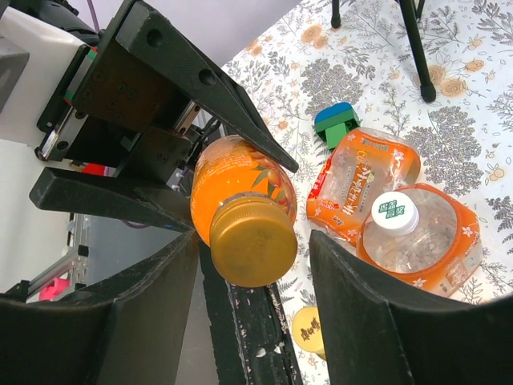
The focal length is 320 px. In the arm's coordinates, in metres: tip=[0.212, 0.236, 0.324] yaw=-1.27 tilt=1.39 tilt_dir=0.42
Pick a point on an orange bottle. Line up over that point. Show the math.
Orange bottle: at (243, 196)
Where the gripper would land: (253, 236)
Offset right in the picture ~ -0.002 m
Offset up in the picture ~ 0.020 m
Picture right, in the arm's axes = (cos(yaw), sin(yaw)) = (cos(-1.27), sin(-1.27)) = (0.296, -0.955)
Picture up, in the arm's axes = (-sin(yaw), cos(yaw)) = (0.955, 0.296)
Move = offset right * picture right + offset up * picture up = -0.002 * (0.296, -0.955) + 0.020 * (0.955, 0.296) = (0.019, 0.008) m
Goal = tip + move = (0.212, 0.236) + (0.019, 0.008) = (0.231, 0.244) m
Distance to move = sqrt(0.019**2 + 0.008**2) = 0.021 m
Lined up before the move (within 0.02 m)? 0.021 >= 0.02, so no
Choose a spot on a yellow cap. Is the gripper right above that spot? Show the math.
Yellow cap: at (253, 242)
Where the gripper would land: (253, 236)
Offset right in the picture ~ 0.005 m
Offset up in the picture ~ -0.007 m
Picture right, in the arm's axes = (cos(yaw), sin(yaw)) = (cos(-1.27), sin(-1.27)) = (0.296, -0.955)
Picture up, in the arm's axes = (-sin(yaw), cos(yaw)) = (0.955, 0.296)
Move = offset right * picture right + offset up * picture up = 0.005 * (0.296, -0.955) + (-0.007) * (0.955, 0.296) = (-0.005, -0.007) m
Goal = tip + move = (0.212, 0.236) + (-0.005, -0.007) = (0.207, 0.229) m
Distance to move = sqrt((-0.005)**2 + (-0.007)**2) = 0.009 m
Lined up (within 0.02 m)? 0.009 < 0.02, so yes
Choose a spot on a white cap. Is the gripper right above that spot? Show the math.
White cap: at (394, 212)
Where the gripper would land: (253, 236)
Offset right in the picture ~ 0.049 m
Offset up in the picture ~ 0.040 m
Picture right, in the arm's axes = (cos(yaw), sin(yaw)) = (cos(-1.27), sin(-1.27)) = (0.296, -0.955)
Picture up, in the arm's axes = (-sin(yaw), cos(yaw)) = (0.955, 0.296)
Move = offset right * picture right + offset up * picture up = 0.049 * (0.296, -0.955) + 0.040 * (0.955, 0.296) = (0.053, -0.035) m
Goal = tip + move = (0.212, 0.236) + (0.053, -0.035) = (0.265, 0.201) m
Distance to move = sqrt(0.053**2 + (-0.035)**2) = 0.064 m
Lined up (within 0.02 m)? 0.064 >= 0.02, so no
